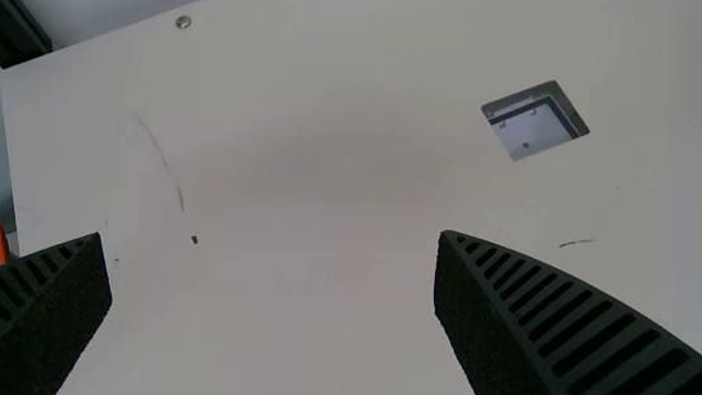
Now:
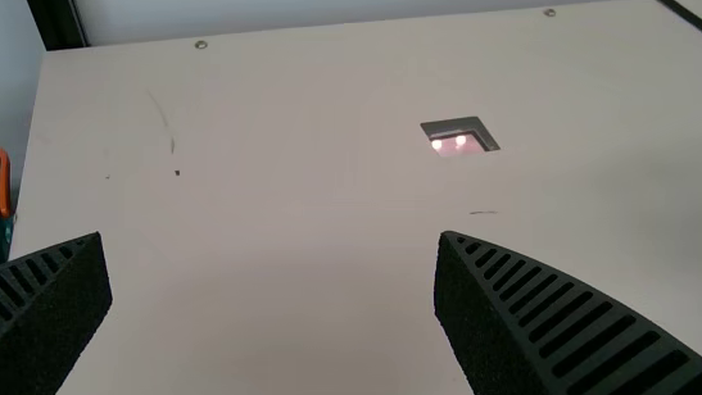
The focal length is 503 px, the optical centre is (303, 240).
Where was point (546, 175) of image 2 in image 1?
[651, 162]
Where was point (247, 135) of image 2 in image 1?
[264, 162]
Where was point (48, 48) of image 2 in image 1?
[0, 64]
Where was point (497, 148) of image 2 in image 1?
[585, 131]
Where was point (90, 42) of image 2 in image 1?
[50, 41]
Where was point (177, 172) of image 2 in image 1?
[193, 239]
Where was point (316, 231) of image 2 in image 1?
[370, 300]
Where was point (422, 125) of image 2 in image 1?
[484, 107]
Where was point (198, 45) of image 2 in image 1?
[179, 24]
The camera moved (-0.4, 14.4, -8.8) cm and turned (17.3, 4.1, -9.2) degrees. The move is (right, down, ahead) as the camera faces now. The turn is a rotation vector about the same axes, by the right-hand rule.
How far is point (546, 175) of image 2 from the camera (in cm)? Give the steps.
Same point in image 1: (651, 162)
Lens distortion: small
With the camera's turn undone = (651, 162) rotated by (-17.3, -4.1, 9.2) degrees = (601, 367)
Disparity in y = 367 - 175 = 192 px
Pixels from centre = 367 - 240 = 127 px
Depth = (focal length × move down - pixels from centre × move ahead) / disparity = (503 × 14.4 - 127 × (-8.8)) / 192 = (7243.2 - (-1117.6)) / 192 = 8360.8 / 192 = 43.5 cm
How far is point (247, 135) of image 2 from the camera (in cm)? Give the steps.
Same point in image 1: (264, 162)
Lens distortion: small
With the camera's turn undone = (264, 162) rotated by (-17.3, -4.1, 9.2) degrees = (228, 306)
Disparity in y = 306 - 135 = 171 px
Pixels from centre = 306 - 240 = 66 px
Depth = (focal length × move down - pixels from centre × move ahead) / disparity = (503 × 14.4 - 66 × (-8.8)) / 171 = (7243.2 - (-580.8)) / 171 = 7824 / 171 = 45.8 cm
